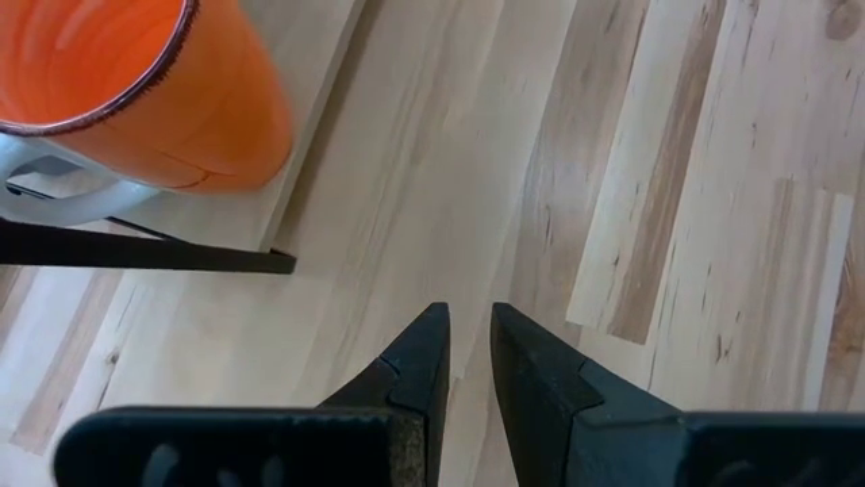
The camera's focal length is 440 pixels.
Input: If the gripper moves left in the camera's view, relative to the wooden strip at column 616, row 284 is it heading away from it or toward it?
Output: Away from it
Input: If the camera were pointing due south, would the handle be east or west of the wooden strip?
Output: East
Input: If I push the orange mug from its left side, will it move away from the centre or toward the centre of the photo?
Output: Toward the centre
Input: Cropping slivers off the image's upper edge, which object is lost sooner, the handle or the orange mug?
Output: The orange mug
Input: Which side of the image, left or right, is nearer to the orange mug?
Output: Left
